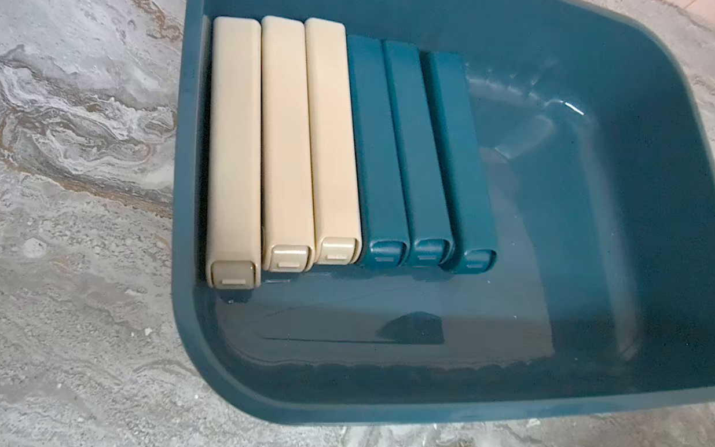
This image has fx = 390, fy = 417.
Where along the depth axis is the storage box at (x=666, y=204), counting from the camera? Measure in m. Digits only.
0.311

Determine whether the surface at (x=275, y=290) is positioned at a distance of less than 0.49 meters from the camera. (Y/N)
Y

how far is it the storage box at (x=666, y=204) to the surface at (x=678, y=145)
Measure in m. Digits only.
0.039

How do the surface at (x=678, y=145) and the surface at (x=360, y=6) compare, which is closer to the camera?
surface at (x=360, y=6)

